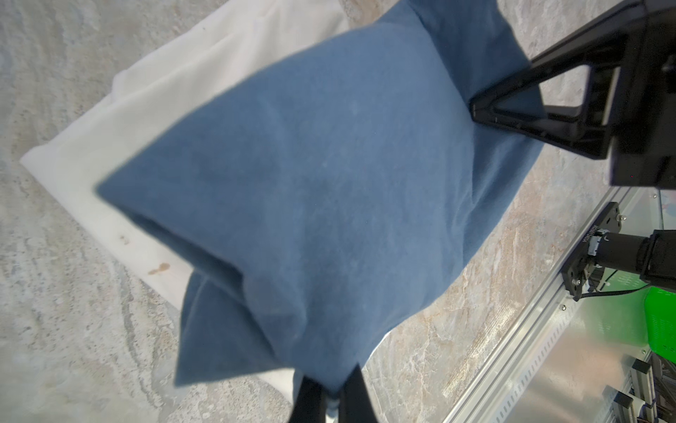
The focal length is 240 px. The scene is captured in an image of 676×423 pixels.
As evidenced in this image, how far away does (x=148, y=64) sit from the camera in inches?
6.49

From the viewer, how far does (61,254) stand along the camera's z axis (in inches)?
6.30

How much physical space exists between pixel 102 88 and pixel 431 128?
8.62 inches

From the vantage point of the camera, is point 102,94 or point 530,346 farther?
point 530,346

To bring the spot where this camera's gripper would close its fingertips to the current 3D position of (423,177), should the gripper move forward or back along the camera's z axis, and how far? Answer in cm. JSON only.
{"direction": "forward", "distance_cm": 5.0}

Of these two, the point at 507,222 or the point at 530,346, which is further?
the point at 530,346

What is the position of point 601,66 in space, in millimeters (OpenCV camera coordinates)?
(140, -73, 123)

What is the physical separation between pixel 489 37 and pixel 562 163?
0.35 m

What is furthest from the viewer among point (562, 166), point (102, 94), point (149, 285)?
point (562, 166)

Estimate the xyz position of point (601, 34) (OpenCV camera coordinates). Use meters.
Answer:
(0.139, -0.088, 0.123)

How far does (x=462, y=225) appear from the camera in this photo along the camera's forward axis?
0.17 metres

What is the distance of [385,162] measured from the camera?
0.398 feet

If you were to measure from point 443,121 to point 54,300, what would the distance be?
0.944ft

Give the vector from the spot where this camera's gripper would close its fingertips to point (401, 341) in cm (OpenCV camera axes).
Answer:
(8.4, 9.8, 20.0)

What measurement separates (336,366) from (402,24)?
0.568ft

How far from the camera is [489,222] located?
0.18 m

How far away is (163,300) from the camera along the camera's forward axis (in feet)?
0.62

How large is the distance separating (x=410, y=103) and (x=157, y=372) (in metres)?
0.27

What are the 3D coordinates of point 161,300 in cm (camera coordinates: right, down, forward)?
(-13.6, 6.4, 18.8)

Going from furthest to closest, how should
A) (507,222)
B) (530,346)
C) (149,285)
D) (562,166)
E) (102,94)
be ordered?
(530,346)
(562,166)
(507,222)
(149,285)
(102,94)

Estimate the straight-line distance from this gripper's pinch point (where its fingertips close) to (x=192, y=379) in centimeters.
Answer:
6.2

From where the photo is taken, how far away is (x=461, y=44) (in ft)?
0.51

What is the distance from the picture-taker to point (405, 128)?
0.14 meters

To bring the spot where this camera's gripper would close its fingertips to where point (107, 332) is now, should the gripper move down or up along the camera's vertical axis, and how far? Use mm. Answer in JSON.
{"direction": "down", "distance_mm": 32}

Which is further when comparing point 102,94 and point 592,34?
point 102,94

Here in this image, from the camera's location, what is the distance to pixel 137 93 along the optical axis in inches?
6.49

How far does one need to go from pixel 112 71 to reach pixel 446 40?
22.4 cm
